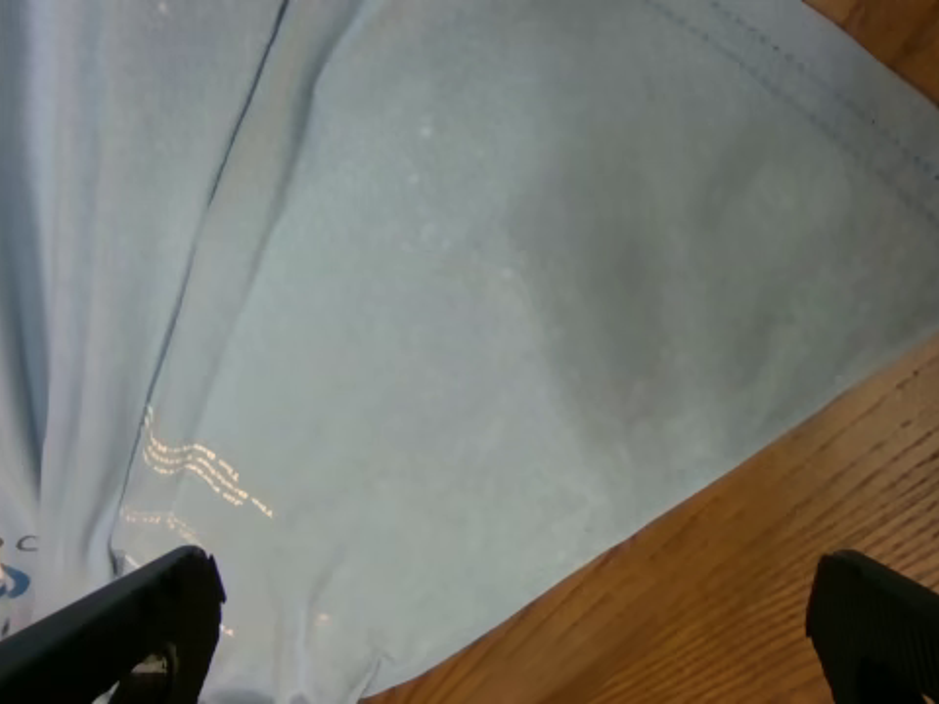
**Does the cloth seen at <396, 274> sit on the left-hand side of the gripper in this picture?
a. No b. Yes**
b. Yes

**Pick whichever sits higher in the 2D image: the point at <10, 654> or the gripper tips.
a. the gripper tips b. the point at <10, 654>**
a. the gripper tips

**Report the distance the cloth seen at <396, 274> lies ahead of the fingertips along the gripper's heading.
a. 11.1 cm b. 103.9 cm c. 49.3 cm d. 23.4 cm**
a. 11.1 cm

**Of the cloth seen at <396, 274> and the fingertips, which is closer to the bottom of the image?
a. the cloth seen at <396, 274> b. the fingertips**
b. the fingertips

